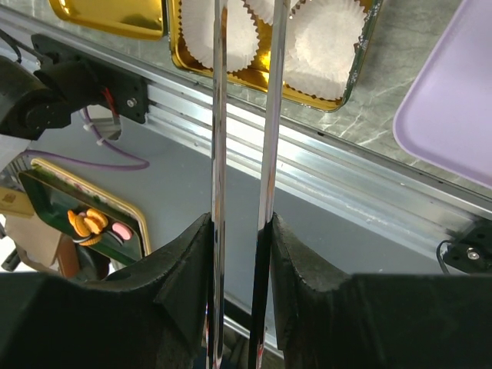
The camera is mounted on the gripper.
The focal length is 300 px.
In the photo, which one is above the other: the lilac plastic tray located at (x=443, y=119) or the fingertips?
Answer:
the lilac plastic tray located at (x=443, y=119)
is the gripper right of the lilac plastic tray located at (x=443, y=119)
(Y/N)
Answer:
N
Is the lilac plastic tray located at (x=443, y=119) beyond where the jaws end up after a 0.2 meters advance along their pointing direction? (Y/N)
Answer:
N
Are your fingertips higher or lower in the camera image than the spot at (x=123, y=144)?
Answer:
lower
